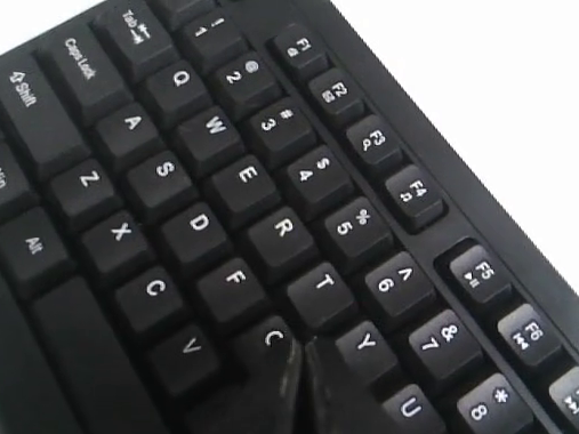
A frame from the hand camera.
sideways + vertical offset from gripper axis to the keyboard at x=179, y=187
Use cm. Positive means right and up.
-3.3, 3.5

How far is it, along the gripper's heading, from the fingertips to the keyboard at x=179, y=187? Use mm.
52

